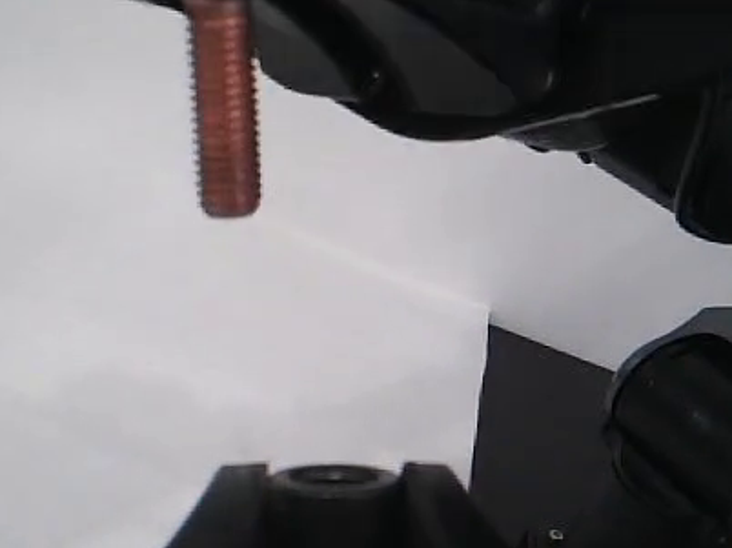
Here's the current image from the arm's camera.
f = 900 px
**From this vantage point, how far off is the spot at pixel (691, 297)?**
75.3cm

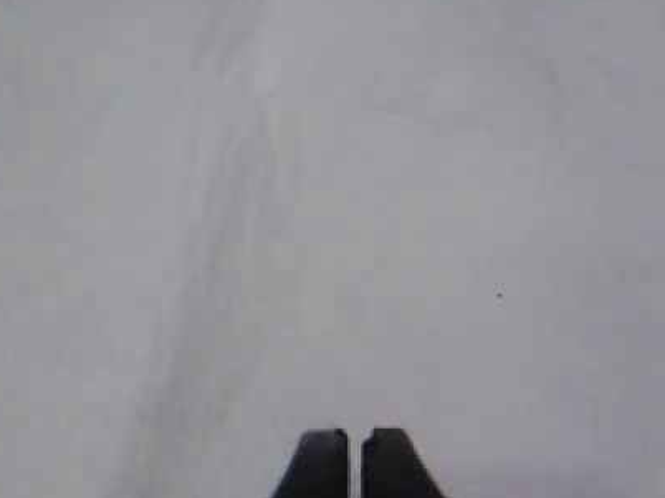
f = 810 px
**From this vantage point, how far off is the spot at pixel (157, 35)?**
31.3cm

